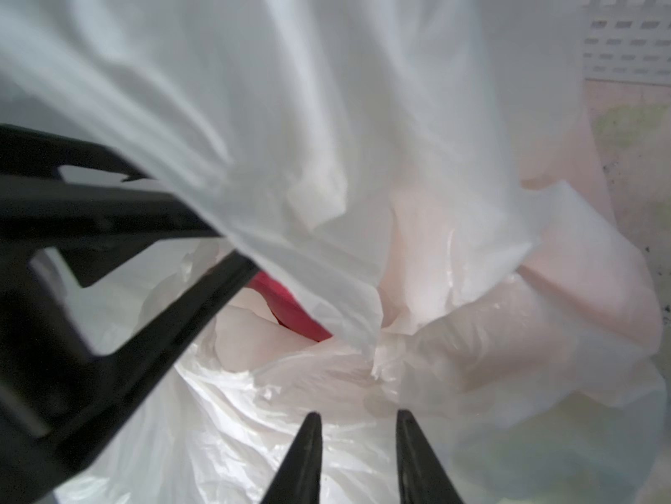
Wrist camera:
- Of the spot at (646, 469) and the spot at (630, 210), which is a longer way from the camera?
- the spot at (630, 210)
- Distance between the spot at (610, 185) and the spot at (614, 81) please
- 7.0 cm
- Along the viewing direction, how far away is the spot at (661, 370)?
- 14.6 cm
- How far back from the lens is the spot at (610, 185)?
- 17.5 cm
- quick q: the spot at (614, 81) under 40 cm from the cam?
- yes
